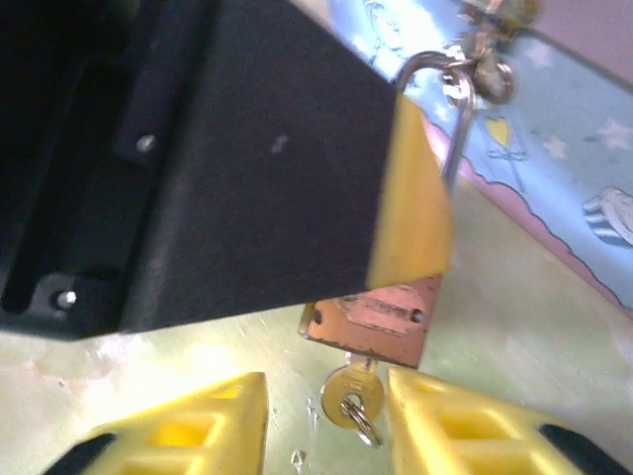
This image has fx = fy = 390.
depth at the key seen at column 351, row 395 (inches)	3.8
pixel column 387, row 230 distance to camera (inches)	2.5
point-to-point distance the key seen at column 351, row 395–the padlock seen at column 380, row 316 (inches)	1.0
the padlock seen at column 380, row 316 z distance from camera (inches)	3.4
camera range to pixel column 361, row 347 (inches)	3.4
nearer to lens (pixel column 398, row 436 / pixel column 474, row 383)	pixel column 398, row 436
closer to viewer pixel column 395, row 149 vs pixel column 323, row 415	pixel column 395, row 149
